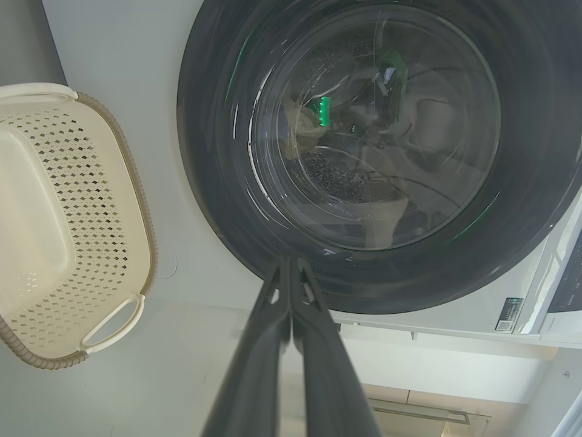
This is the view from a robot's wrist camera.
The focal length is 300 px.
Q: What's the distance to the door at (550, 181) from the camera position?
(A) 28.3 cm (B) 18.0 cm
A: (A) 28.3 cm
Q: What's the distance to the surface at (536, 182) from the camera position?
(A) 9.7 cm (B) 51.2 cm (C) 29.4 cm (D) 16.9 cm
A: (C) 29.4 cm
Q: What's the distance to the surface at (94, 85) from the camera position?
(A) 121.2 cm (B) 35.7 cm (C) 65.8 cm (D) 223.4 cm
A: (B) 35.7 cm
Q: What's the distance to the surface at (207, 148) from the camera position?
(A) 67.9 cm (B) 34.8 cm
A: (B) 34.8 cm
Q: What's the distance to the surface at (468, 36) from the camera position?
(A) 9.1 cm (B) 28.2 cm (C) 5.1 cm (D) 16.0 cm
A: (B) 28.2 cm
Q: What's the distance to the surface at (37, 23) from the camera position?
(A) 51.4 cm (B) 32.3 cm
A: (B) 32.3 cm
